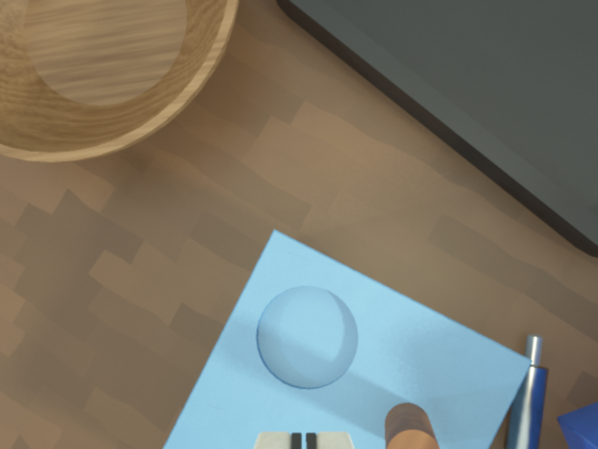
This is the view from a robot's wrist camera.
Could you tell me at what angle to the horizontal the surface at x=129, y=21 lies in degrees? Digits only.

0

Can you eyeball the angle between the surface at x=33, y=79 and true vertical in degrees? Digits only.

47

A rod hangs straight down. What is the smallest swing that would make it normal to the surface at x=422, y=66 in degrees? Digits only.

0

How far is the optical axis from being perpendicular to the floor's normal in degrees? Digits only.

82

